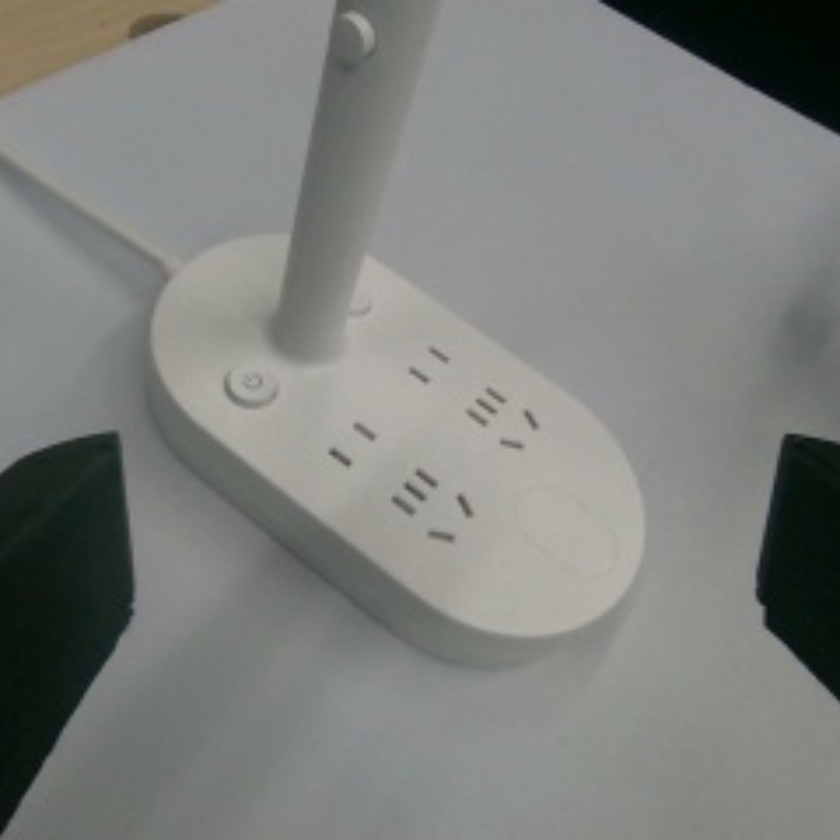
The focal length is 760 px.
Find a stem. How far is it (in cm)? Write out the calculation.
Position in the image: (344, 180)
Edges: (305, 162), (382, 185)
Span in the image = sqrt((382 - 305)**2 + (185 - 162)**2) = 80 px
Physical span ~ 2.0 cm
Depth = focal length * physical span / span in the image = 760 * 2.0 / 80 = 19.0 cm
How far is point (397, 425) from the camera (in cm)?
24.2
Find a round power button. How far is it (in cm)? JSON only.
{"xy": [253, 390], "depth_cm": 23.4}
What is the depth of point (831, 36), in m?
0.572
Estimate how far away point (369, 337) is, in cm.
25.9
